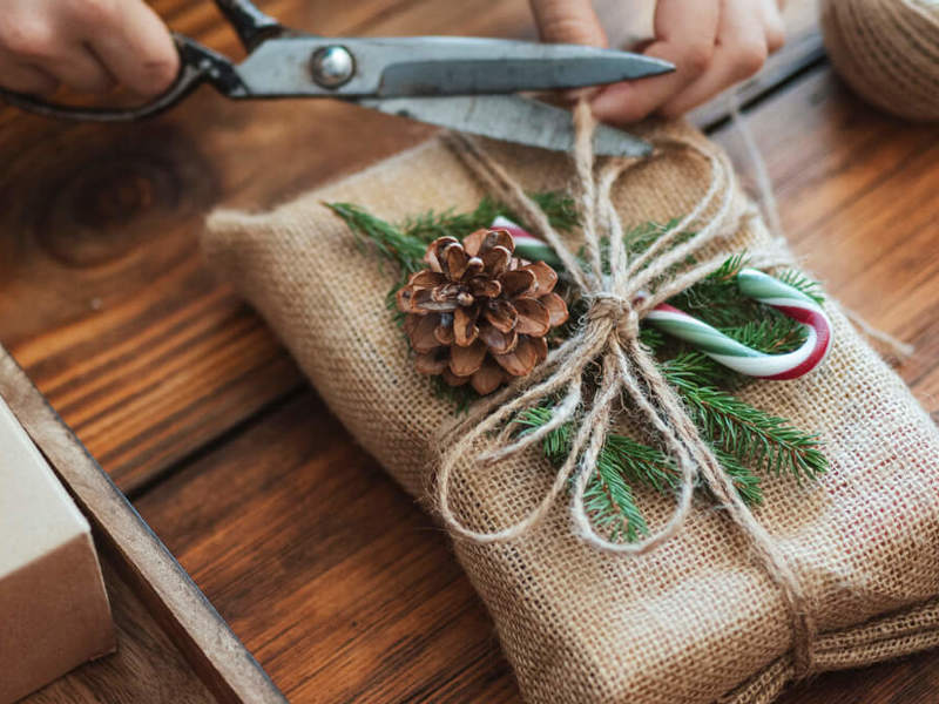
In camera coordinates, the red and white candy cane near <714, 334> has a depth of fifty centimetres.
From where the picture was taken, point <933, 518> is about forty-eight centimetres away.
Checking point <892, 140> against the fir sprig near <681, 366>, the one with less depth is the fir sprig near <681, 366>.
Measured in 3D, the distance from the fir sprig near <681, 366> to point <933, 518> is eight centimetres.
